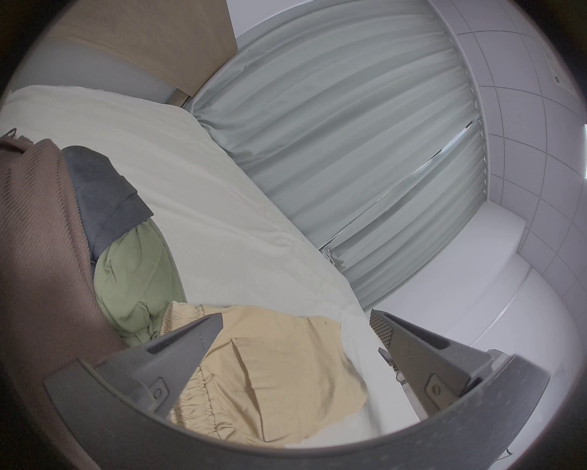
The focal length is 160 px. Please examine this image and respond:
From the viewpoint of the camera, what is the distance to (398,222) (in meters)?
1.32

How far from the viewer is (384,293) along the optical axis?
1831mm

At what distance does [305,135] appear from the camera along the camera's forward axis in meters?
0.92

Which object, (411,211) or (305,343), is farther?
(411,211)

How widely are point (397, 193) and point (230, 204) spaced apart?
1.32 m

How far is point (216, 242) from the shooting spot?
29.8 centimetres

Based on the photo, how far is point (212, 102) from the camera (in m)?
0.69

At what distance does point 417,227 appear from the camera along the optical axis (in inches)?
55.91

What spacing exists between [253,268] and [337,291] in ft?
2.33

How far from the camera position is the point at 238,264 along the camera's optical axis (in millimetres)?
318

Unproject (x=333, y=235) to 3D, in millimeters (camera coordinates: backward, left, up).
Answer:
(-1329, -339, 0)

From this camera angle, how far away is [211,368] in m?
0.11

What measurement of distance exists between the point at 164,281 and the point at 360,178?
1239 mm

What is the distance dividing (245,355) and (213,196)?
38.3 cm

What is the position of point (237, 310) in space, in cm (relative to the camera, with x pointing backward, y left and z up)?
(-18.1, 7.0, -9.4)

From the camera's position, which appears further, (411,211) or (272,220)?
(411,211)

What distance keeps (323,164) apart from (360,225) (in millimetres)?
621

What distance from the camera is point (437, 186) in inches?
46.22

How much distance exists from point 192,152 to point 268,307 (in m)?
0.53

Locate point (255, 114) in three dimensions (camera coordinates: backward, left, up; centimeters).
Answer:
(-78.8, 22.3, 71.3)

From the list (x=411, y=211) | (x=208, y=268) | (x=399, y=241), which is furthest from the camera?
(x=399, y=241)

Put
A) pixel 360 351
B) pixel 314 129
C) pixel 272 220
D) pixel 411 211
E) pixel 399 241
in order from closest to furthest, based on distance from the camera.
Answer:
1. pixel 360 351
2. pixel 272 220
3. pixel 314 129
4. pixel 411 211
5. pixel 399 241

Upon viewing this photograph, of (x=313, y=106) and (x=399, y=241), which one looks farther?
(x=399, y=241)
